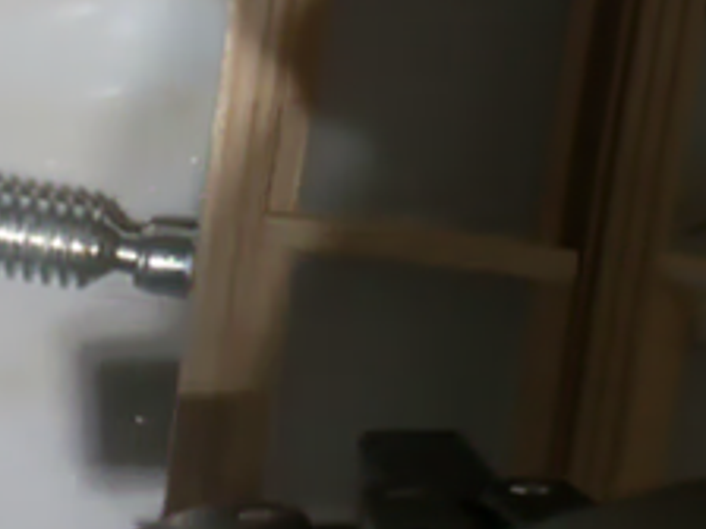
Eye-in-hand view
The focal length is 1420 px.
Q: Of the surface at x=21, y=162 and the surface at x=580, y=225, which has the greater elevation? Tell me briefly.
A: The surface at x=580, y=225 is higher.
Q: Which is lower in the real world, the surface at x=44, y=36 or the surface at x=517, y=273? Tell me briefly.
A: The surface at x=44, y=36 is lower.
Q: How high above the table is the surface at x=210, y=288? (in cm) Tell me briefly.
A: It's 2.6 cm up.
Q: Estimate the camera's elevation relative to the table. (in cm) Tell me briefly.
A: It's 24.8 cm up.
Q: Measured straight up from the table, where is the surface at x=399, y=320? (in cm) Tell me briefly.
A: Its height is 1.7 cm.
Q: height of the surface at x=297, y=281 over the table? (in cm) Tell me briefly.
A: It's 1.9 cm up.
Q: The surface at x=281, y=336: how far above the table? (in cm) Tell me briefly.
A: Its height is 2.1 cm.
